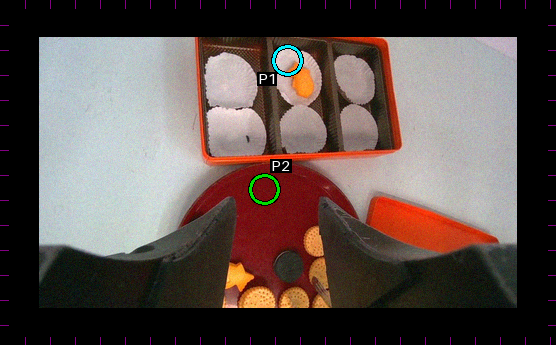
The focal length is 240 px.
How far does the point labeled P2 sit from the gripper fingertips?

The point labeled P2 is located 23.3 centimeters from the end effector's fingertips.

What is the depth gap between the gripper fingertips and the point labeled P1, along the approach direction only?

Moving straight along its axis, the tool tip reaches the level of the point labeled P1 after 32.7 centimeters.

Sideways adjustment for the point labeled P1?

To line the gripper up with the point labeled P1, it needs to move 1.6 centimeters to the right.

